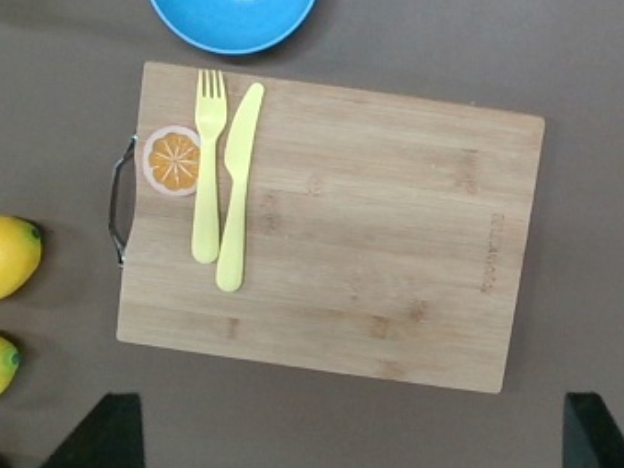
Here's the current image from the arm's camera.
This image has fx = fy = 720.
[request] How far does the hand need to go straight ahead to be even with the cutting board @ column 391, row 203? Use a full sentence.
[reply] The approach-axis offset between the TCP and the cutting board @ column 391, row 203 is 425 mm.
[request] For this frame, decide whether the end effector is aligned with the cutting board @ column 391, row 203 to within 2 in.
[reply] yes
